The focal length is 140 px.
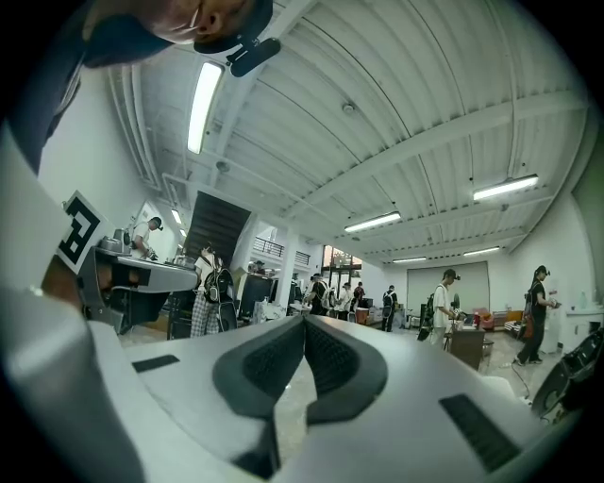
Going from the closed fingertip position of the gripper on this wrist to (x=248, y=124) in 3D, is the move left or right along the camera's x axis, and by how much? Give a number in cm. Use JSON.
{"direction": "left", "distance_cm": 68.8}

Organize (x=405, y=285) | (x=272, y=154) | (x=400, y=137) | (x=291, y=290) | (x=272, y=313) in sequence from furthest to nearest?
(x=405, y=285), (x=291, y=290), (x=272, y=313), (x=272, y=154), (x=400, y=137)

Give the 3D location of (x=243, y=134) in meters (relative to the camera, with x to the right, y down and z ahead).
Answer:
(-0.807, -1.497, 1.564)

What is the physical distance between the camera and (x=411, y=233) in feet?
11.10

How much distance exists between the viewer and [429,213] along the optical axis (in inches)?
96.12

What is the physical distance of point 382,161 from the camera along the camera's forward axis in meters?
1.53

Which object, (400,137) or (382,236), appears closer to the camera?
(400,137)

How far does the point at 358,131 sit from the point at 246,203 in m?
2.39

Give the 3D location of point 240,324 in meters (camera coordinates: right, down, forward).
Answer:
(-1.297, 1.614, 2.566)

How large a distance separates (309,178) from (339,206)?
95.7 cm

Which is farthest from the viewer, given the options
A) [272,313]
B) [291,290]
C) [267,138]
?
[291,290]

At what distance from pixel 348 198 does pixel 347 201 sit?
0.09m

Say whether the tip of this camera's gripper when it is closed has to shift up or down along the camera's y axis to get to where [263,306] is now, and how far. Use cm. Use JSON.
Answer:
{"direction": "down", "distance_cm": 102.9}

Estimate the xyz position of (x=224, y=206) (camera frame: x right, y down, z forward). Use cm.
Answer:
(-191.9, -94.2, 312.7)

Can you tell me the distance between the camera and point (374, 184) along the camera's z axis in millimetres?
2139

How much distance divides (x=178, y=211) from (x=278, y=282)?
12.576 ft

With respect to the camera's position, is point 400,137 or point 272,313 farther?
point 272,313

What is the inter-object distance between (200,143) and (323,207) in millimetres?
2471

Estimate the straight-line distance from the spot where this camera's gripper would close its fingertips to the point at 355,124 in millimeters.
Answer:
1952

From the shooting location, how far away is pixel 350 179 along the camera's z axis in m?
1.93

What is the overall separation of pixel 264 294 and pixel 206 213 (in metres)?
2.45

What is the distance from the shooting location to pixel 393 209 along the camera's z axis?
2650mm

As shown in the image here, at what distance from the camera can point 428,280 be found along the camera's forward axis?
14.572 ft

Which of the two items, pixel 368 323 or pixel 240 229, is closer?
pixel 240 229

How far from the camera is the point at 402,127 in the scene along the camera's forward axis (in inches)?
45.83

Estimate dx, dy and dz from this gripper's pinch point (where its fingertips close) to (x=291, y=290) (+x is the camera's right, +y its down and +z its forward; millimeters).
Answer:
(-317, 1109, 3478)

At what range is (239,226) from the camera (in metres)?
3.66
